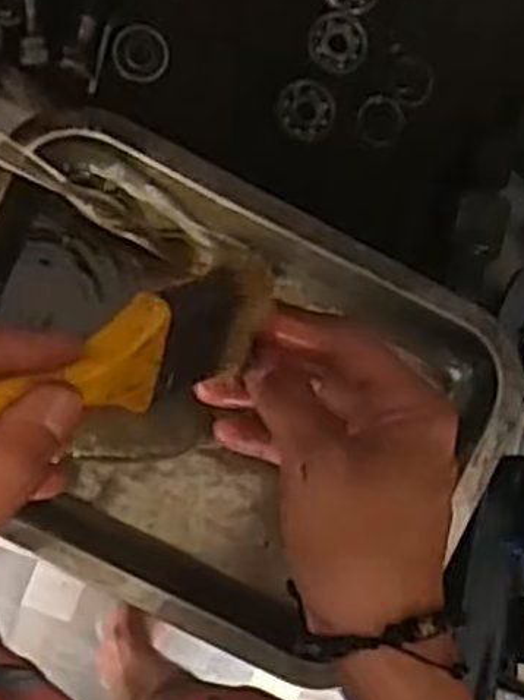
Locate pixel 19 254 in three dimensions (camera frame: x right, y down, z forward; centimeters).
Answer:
(-11.3, -4.3, 48.1)

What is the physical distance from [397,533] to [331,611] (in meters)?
0.036

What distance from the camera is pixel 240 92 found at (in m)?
0.498

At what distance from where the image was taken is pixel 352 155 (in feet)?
1.655

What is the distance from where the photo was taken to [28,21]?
0.479 m

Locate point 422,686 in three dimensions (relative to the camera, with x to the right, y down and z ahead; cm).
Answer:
(5.5, 11.4, 33.1)

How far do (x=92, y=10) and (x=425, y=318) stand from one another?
8.20 inches

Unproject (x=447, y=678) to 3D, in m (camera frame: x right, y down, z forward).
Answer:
(0.063, 0.112, 0.333)

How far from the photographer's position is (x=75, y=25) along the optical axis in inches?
19.06

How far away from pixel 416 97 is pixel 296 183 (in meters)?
0.077

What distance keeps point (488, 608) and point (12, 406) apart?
0.892 ft

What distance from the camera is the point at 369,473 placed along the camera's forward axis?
14.05 inches

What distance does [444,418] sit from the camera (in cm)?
37.7

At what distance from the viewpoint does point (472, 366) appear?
1.549ft

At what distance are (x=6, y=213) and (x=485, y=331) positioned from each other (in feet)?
0.722

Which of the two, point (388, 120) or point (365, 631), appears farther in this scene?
point (388, 120)

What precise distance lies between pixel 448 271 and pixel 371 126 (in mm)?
82

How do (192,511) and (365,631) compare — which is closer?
(365,631)

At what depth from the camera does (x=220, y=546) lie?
482 mm

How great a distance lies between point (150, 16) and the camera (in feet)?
1.618
